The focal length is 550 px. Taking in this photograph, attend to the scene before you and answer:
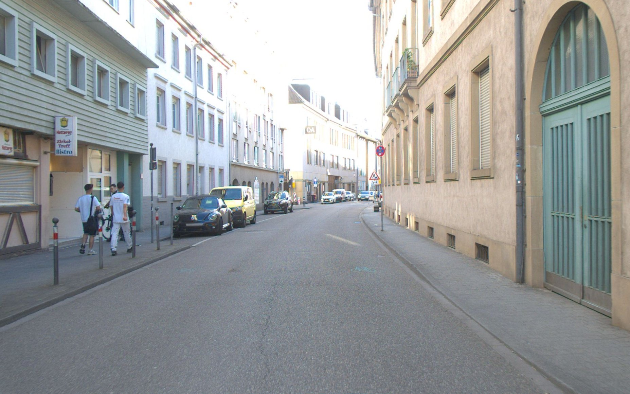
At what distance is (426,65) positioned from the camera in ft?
57.5

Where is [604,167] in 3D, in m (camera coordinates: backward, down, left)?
(-7.01, -0.36, -3.72)

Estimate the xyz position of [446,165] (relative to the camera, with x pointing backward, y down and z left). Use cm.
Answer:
(-1462, -79, -353)

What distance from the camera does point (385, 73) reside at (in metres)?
32.7

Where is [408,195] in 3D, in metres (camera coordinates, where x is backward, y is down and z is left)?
(-22.12, -0.04, -3.78)

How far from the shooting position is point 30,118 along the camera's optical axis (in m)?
13.2

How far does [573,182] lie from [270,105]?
150ft

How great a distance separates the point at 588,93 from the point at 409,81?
11.6m

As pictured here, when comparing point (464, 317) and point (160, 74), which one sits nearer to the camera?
point (464, 317)

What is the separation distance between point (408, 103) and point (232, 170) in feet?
68.1

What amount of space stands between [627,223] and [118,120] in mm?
16790

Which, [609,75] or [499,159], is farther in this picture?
[499,159]

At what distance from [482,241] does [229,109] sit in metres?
28.7

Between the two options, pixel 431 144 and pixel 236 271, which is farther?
pixel 431 144

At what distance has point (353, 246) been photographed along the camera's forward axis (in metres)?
15.8

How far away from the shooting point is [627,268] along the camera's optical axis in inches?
239

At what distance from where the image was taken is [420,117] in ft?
61.2

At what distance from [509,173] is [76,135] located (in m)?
10.9

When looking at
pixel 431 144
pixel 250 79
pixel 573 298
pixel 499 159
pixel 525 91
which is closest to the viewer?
pixel 573 298

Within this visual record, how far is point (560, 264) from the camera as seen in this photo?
27.3 feet

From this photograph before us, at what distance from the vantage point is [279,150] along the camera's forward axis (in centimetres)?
5713

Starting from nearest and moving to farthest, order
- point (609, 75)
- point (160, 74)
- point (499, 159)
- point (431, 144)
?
point (609, 75)
point (499, 159)
point (431, 144)
point (160, 74)

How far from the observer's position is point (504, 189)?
994 cm
